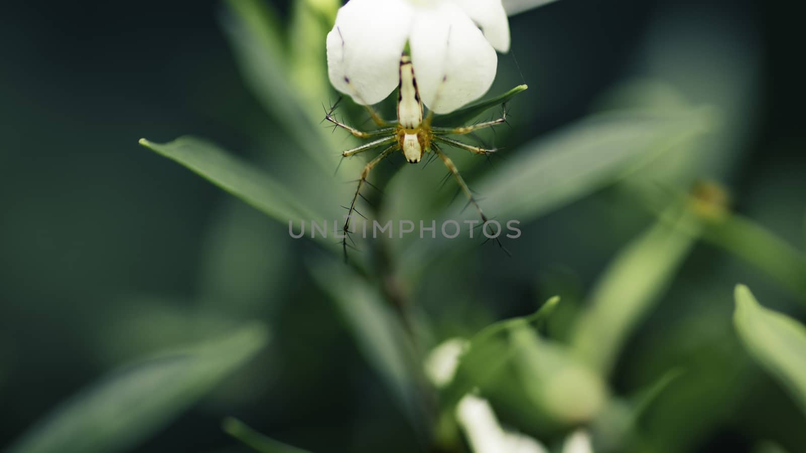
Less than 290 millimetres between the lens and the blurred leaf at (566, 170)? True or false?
true
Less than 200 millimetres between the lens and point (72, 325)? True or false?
true
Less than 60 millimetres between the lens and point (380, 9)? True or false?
false
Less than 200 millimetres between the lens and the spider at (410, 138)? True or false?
true
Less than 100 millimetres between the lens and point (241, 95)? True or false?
false
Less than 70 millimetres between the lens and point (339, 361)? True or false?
false
